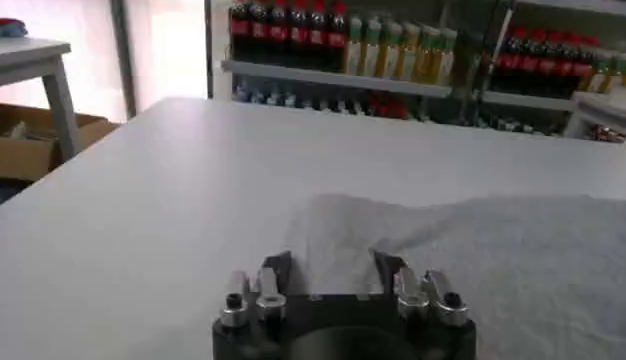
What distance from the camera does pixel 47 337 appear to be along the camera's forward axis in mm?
165

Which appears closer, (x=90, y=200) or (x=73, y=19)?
(x=90, y=200)

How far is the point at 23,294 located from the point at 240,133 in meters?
0.29

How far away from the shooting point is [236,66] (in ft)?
4.09

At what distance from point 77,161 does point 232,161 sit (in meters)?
0.15

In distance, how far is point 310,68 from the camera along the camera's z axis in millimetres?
1258

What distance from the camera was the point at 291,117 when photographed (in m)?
0.52

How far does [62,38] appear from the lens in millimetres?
1837

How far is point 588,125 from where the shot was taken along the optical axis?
117.1 cm

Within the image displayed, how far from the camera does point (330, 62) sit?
4.245ft

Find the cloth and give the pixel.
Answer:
[472, 256]

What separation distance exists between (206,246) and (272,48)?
45.57 inches

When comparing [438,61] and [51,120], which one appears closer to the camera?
[438,61]

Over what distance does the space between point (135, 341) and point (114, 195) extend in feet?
0.51

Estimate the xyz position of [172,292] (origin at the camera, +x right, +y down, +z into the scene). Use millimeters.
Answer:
(-86, 69, 200)

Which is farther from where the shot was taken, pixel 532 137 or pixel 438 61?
pixel 438 61

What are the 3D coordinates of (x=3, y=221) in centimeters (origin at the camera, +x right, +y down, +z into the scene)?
(-22.4, 3.0, 23.7)

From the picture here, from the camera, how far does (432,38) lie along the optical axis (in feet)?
4.06
